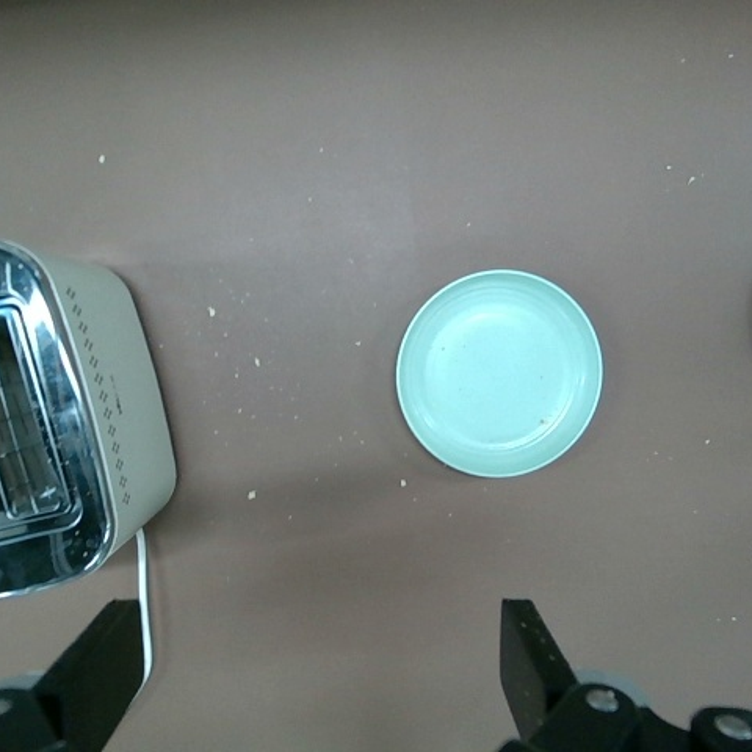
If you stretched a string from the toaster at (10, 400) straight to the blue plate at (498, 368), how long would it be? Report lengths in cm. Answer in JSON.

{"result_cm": 42.0}

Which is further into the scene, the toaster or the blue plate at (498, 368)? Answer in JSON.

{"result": "blue plate"}

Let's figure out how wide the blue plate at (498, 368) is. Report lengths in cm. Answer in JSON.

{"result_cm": 19.9}

